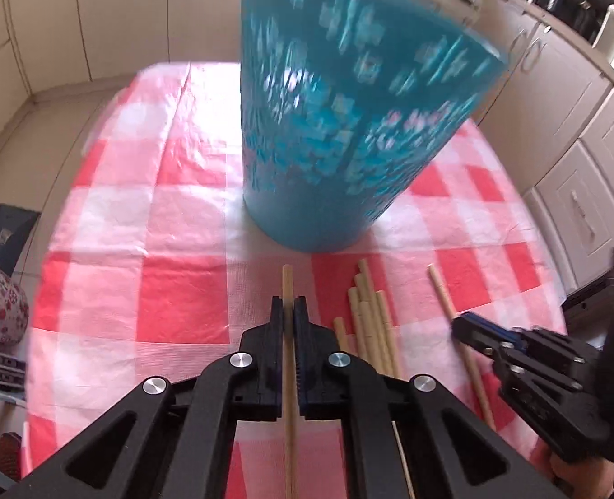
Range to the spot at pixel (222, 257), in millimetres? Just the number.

178

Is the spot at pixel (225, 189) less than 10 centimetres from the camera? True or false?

False.

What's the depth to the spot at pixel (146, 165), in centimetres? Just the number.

19.4

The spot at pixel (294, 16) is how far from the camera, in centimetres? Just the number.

6.5

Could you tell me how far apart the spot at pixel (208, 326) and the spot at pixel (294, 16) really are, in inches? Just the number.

6.3

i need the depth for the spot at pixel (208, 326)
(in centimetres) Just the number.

15.4

